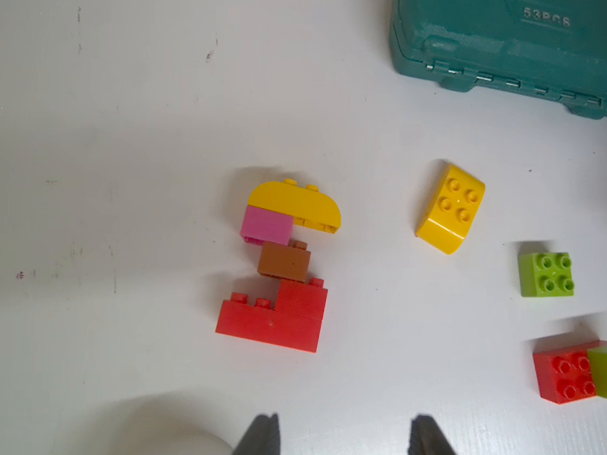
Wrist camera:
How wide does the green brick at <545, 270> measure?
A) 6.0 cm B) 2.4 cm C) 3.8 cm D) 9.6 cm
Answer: C
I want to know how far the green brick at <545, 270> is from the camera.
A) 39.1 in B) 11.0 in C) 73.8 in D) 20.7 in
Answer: B
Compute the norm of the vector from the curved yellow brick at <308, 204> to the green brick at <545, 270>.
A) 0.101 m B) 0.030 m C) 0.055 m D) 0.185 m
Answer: D
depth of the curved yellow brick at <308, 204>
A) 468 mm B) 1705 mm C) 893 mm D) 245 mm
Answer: D
